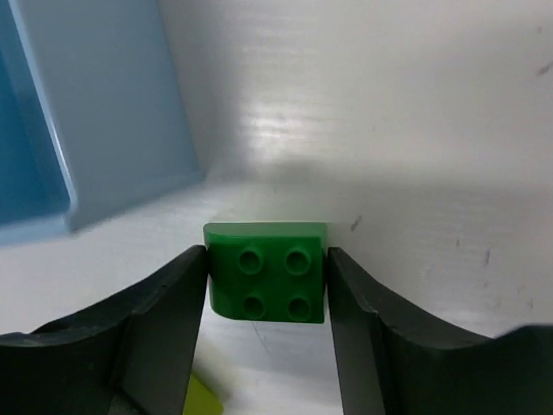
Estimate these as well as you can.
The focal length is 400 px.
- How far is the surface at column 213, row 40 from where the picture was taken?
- Depth: 14.3 cm.
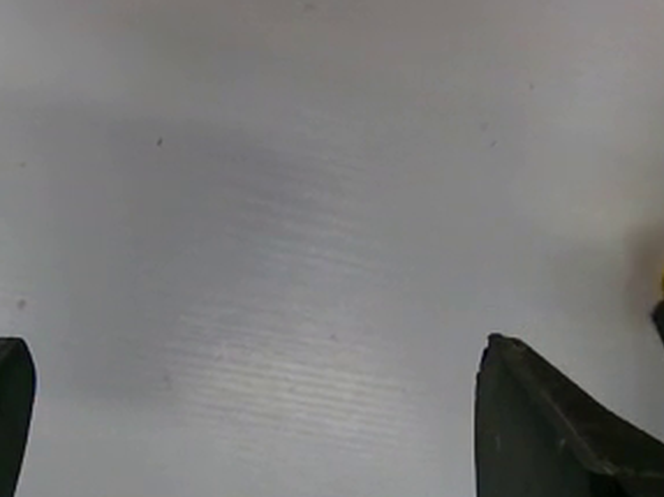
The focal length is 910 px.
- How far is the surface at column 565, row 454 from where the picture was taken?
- Depth: 9.6 cm.
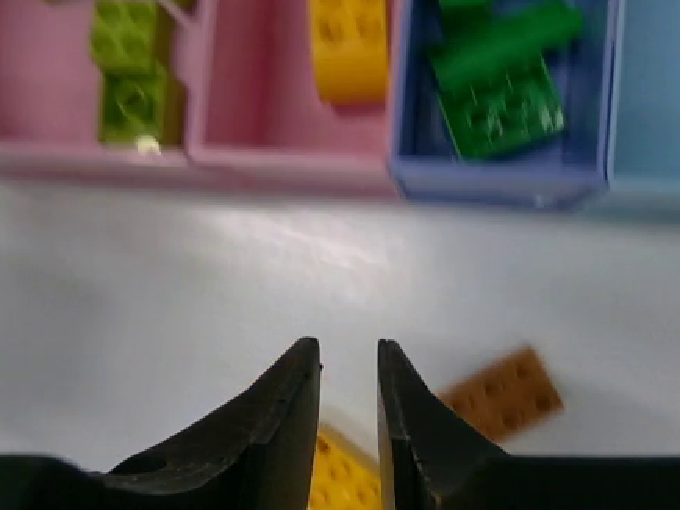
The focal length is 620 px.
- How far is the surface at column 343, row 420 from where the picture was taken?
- Depth: 28.7 cm.
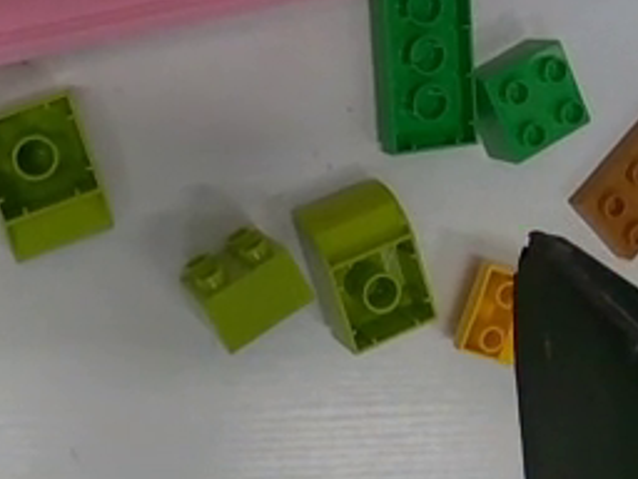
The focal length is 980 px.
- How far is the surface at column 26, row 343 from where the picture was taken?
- Depth: 30.8 cm.
